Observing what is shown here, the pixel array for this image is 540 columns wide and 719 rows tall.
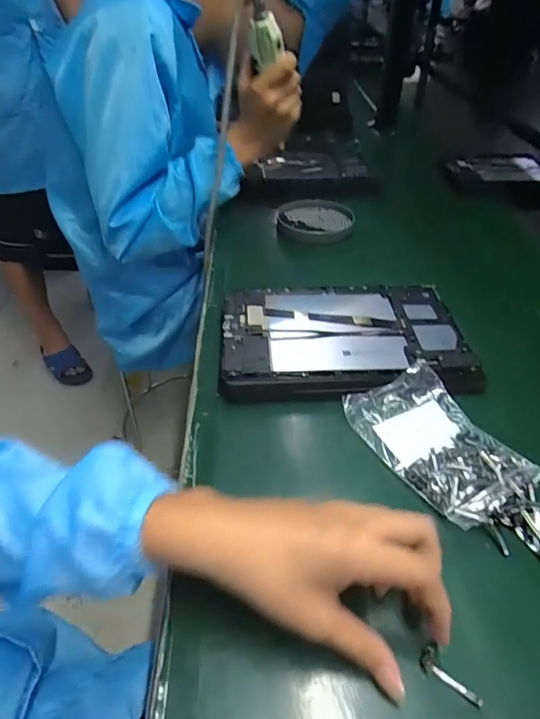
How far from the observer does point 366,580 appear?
0.853 feet

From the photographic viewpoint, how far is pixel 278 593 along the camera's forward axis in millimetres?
260

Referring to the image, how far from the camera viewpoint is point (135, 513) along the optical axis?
0.918ft

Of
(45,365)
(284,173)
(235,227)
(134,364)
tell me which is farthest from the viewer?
(45,365)

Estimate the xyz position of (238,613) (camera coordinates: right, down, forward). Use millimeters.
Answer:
(-19, 154, 291)

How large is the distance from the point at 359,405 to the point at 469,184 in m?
0.666

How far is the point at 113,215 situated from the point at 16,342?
1066 mm

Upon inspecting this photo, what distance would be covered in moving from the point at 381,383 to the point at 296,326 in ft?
0.359

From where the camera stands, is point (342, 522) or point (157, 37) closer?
point (342, 522)

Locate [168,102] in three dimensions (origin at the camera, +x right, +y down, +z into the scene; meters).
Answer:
(-0.150, -0.379, 0.706)

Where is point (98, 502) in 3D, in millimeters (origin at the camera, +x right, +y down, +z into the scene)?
(-100, 83, 279)

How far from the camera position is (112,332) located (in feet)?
3.210

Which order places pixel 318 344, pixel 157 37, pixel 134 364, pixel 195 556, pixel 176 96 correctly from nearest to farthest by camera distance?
pixel 195 556 → pixel 318 344 → pixel 157 37 → pixel 176 96 → pixel 134 364

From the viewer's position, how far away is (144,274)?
0.872 metres

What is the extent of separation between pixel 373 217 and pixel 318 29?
0.317 meters

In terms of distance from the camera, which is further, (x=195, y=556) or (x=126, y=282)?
(x=126, y=282)

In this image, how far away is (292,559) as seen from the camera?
0.262 m

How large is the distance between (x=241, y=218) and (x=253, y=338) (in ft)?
1.218

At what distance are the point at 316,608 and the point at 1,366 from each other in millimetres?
1545

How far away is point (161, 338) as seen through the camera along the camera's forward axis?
95.1cm

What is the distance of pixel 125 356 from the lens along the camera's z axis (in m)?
1.010

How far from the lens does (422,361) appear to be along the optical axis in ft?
1.454
